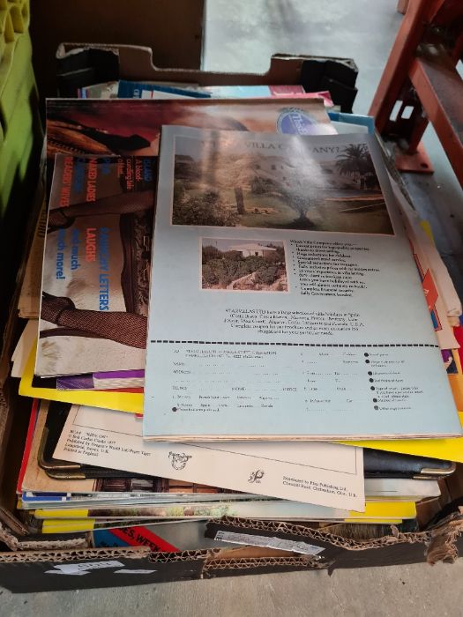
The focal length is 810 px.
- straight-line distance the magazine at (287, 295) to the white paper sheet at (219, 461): 13.3 cm.
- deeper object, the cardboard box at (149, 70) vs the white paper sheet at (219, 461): The cardboard box.
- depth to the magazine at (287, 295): 60.6 cm.
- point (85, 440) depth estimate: 57.8 cm.
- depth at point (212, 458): 57.3 cm.
